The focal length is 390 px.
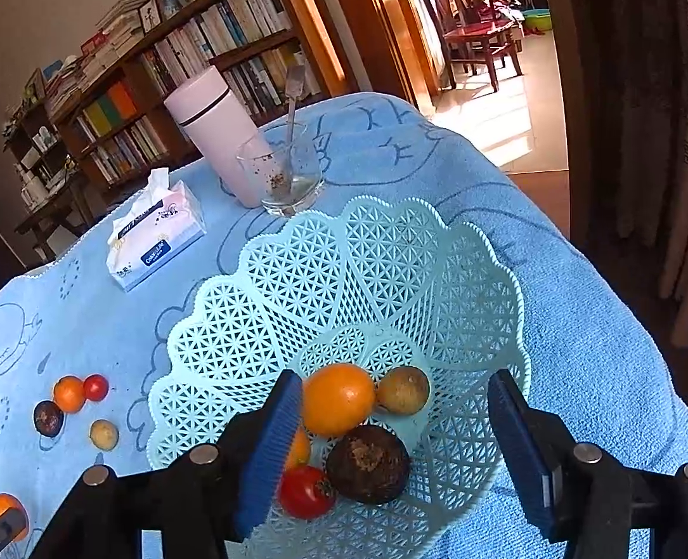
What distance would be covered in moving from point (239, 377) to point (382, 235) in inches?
5.19

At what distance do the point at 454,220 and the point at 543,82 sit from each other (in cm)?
257.9

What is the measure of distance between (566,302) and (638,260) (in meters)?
1.00

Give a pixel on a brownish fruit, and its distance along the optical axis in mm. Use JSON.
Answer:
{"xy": [403, 389], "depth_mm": 189}

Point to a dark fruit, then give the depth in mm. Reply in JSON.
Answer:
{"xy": [368, 464], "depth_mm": 163}

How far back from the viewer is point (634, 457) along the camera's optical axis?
114mm

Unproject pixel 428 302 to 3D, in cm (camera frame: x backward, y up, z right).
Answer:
(-22.1, -1.3, 4.9)

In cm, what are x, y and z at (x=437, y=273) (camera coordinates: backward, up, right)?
(-21.2, 0.3, 5.2)

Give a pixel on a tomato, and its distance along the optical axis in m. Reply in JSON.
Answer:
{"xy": [305, 493], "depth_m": 0.163}

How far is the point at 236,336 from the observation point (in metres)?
0.26

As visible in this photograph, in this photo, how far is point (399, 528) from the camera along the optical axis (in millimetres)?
137

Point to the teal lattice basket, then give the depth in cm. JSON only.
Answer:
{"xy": [397, 271], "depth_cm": 23.6}

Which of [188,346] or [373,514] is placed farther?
[188,346]

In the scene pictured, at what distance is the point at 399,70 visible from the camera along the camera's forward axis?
1248 millimetres

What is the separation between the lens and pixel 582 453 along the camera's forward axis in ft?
0.21

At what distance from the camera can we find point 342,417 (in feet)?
0.59

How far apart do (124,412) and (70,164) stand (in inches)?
94.92

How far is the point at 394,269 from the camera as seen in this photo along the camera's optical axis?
237 mm

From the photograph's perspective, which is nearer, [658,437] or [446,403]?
[658,437]

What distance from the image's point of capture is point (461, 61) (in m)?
2.43

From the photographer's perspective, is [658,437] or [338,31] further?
[338,31]
